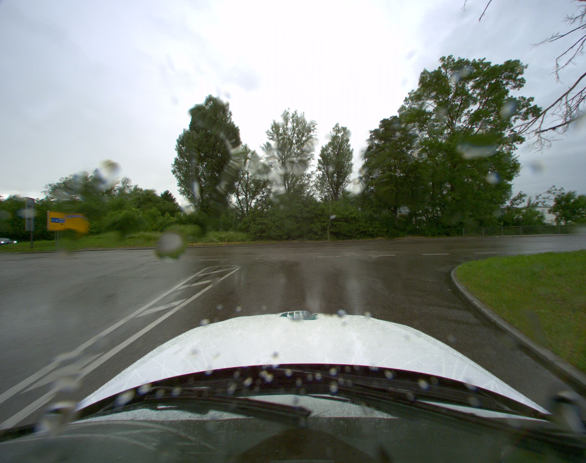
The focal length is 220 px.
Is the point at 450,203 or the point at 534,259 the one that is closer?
the point at 534,259

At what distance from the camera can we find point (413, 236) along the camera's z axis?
84.4ft

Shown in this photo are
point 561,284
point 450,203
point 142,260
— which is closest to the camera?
point 561,284

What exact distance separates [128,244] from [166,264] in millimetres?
17682

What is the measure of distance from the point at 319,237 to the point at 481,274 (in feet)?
61.5

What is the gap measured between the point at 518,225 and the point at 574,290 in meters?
37.3

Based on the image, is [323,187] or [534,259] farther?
[323,187]

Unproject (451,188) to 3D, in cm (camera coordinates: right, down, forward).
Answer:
(1869, -498, 2653)

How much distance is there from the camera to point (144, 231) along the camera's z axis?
100 feet

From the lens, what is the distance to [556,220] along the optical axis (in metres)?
31.1

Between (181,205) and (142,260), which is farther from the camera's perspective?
(181,205)

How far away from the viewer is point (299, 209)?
25557 millimetres

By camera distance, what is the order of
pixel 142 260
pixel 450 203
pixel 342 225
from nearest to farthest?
pixel 142 260 → pixel 342 225 → pixel 450 203

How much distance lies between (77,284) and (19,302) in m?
1.67

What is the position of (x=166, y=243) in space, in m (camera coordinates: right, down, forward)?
(-14.17, 1.43, 23.84)

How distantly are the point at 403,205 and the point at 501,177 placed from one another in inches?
397

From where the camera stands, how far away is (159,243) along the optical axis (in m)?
23.9

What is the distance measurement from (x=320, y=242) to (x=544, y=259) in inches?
609

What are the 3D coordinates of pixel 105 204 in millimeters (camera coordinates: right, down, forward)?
(-35483, -4766, 40555)

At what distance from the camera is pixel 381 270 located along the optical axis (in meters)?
7.89

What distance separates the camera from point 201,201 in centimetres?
3690

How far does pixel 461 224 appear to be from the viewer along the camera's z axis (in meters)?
25.6

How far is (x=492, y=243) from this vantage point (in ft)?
54.1
